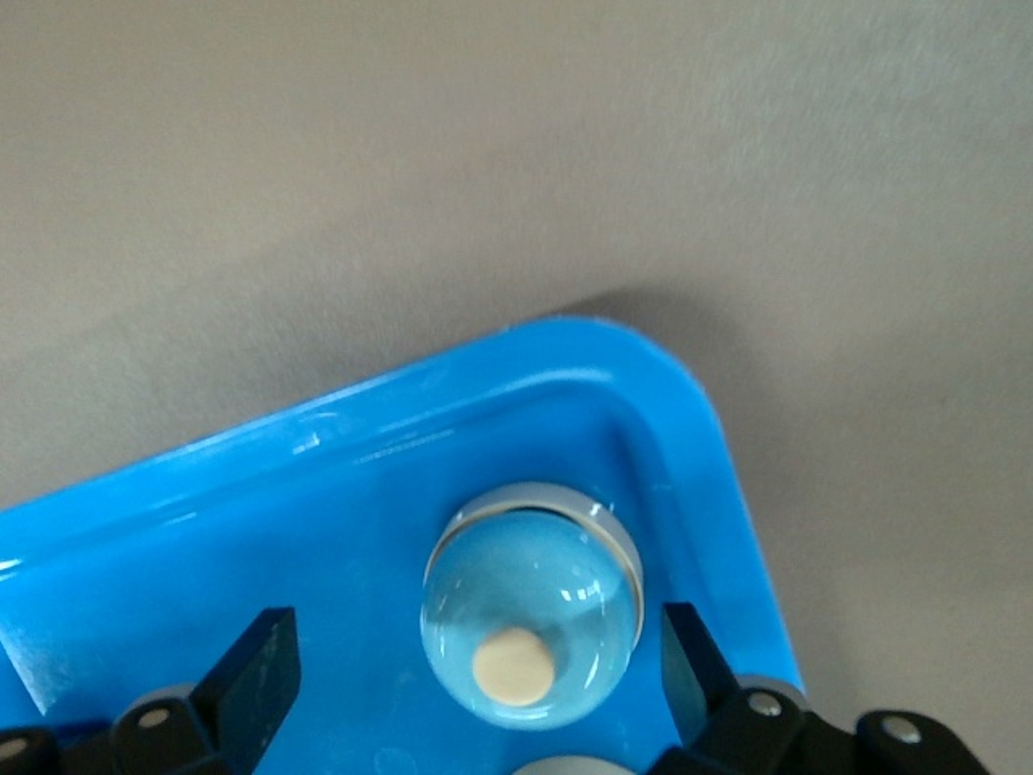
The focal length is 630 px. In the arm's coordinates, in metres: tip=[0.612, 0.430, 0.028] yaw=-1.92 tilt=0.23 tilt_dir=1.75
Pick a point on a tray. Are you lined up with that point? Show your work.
Tray: pixel (313, 507)
Going straight down, the gripper lands at: (479, 617)
Error right in the picture ≈ -0.061 m
Error up in the picture ≈ 0.015 m
Picture right, in the arm's axes = (cos(yaw), sin(yaw)) = (cos(-1.92), sin(-1.92)) = (-0.342, -0.940)
Picture up, in the arm's axes = (-sin(yaw), cos(yaw)) = (0.940, -0.342)
Move = error right × picture right + error up × picture up = -0.061 × (-0.342, -0.940) + 0.015 × (0.940, -0.342) = (0.035, 0.052) m
Target = tip + move = (0.612, 0.430) + (0.035, 0.052) = (0.647, 0.482) m
Distance to move = √(0.035² + 0.052²) = 0.063 m
Lined up (within 0.02 m)? 0.063 ≥ 0.02, so no
